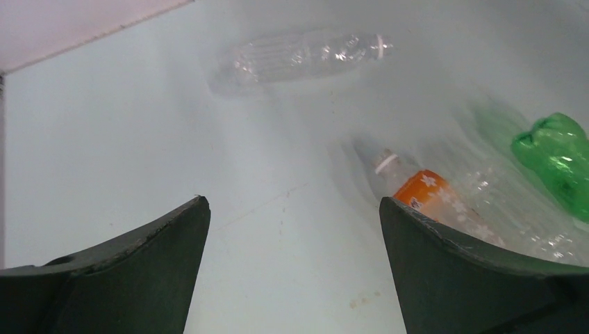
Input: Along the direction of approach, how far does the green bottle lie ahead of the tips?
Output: 12.2cm
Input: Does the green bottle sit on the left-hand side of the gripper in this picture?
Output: no
